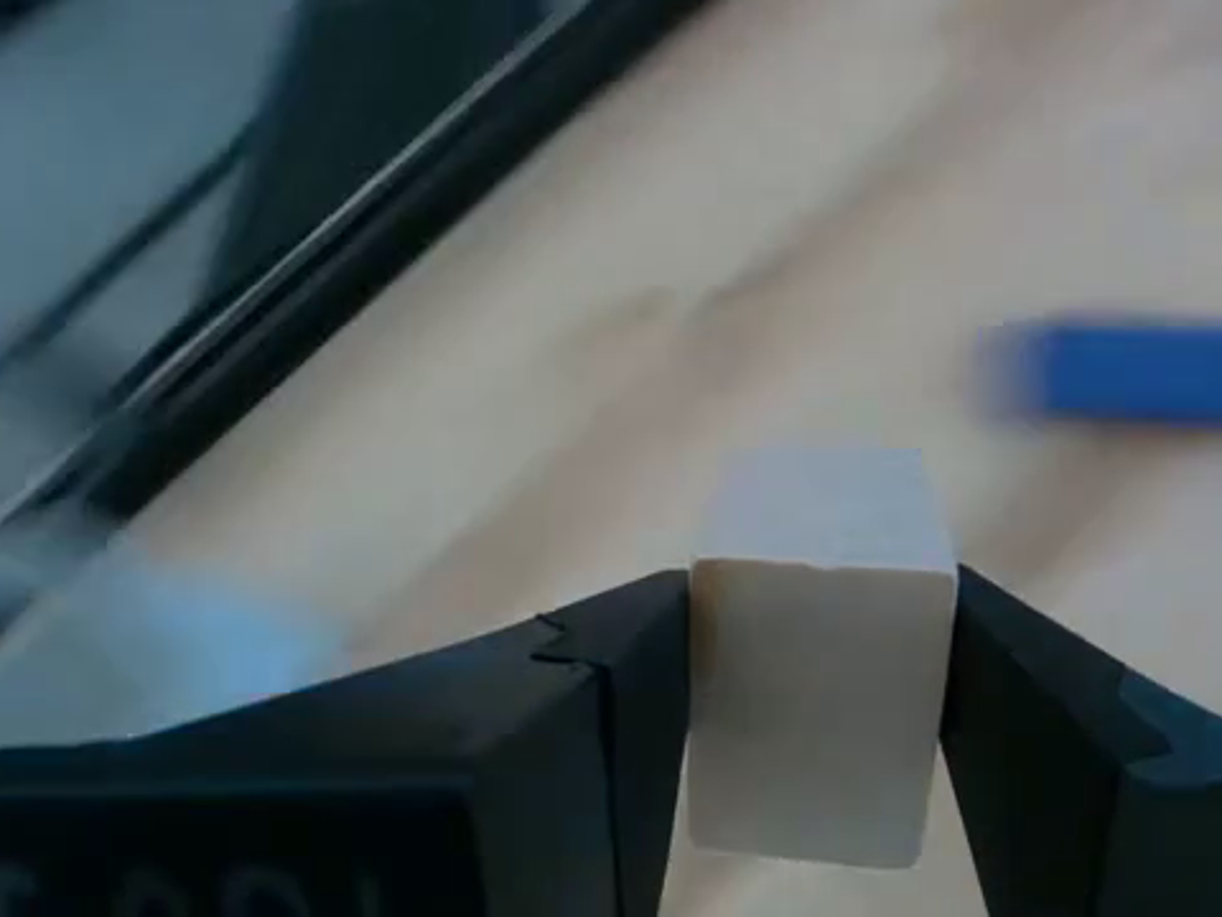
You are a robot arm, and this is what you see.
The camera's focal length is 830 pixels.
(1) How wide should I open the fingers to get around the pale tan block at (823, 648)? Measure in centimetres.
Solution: 2.9
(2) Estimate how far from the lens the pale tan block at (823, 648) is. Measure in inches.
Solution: 3.7
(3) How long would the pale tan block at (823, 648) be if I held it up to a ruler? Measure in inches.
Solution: 2.1
